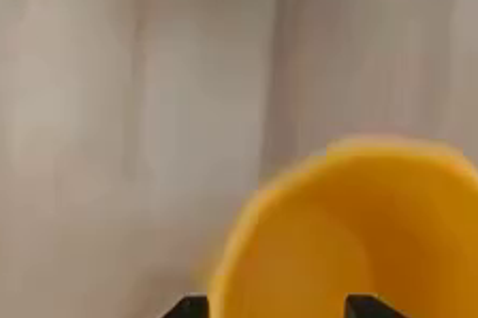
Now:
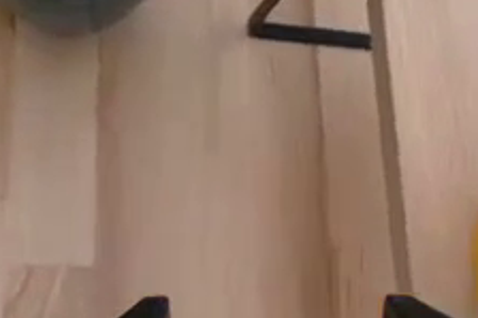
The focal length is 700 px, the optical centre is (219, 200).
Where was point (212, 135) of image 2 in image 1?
[431, 90]
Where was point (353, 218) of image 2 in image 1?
out of view
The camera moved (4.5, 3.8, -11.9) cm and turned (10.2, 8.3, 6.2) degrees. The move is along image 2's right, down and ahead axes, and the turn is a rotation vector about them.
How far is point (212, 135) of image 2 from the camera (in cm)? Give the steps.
Same point in image 1: (431, 90)
Lens distortion: small
With the camera's turn undone = (431, 90) rotated by (-10.2, -8.3, -6.2) degrees = (316, 201)
Shift in x = 316 - 212 = 104 px
Pixels from centre = 316 - 219 = 97 px
Depth = (focal length * move right - pixels from centre * move ahead) / shift = (700 * 4.5 - 97 * (-11.9)) / 104 = (3150 - (-1154.3)) / 104 = 4304.3 / 104 = 41.4 cm
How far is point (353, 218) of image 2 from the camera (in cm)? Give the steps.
Same point in image 1: out of view, so can't triangulate
Depth by eye ~ 42.3 cm
